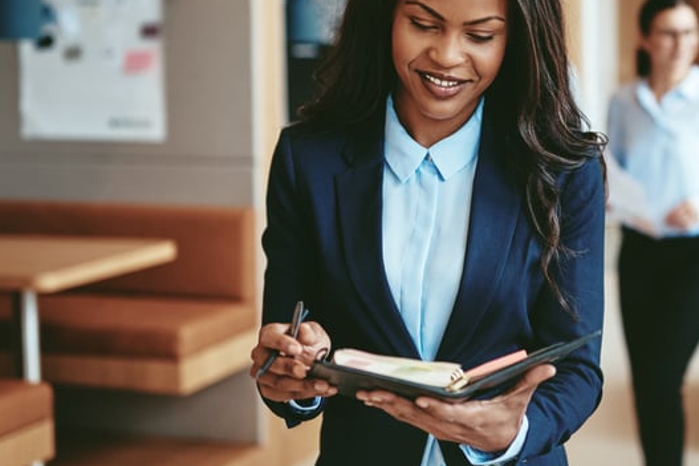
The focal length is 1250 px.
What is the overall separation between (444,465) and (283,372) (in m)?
0.29

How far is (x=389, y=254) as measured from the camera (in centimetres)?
177

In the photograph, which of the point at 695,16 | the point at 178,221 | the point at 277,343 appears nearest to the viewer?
the point at 277,343

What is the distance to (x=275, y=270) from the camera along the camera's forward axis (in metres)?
1.81

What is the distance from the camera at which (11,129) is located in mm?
5196

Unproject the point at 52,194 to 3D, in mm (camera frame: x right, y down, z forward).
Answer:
(-1187, -158, 5111)

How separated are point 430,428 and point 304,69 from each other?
5.39 m

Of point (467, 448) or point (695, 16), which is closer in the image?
point (467, 448)

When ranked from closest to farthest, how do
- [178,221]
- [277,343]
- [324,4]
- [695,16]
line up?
1. [277,343]
2. [695,16]
3. [178,221]
4. [324,4]

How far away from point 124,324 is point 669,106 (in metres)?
1.99

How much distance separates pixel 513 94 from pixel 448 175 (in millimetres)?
148

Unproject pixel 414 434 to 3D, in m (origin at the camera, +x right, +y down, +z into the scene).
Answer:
(0.09, 0.28, 1.74)

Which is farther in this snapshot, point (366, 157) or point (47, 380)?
point (47, 380)

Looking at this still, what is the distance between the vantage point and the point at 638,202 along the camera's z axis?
397 cm

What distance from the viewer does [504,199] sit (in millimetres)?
1738

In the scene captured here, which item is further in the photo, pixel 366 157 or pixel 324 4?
pixel 324 4

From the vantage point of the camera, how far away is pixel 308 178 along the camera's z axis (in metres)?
1.78

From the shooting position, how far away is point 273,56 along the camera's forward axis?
473 cm

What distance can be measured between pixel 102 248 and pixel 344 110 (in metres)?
2.55

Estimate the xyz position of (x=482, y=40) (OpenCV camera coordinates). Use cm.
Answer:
(18, -26, 166)

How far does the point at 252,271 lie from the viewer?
4.73 m

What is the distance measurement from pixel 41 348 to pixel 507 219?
10.2ft

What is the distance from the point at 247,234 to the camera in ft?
15.3
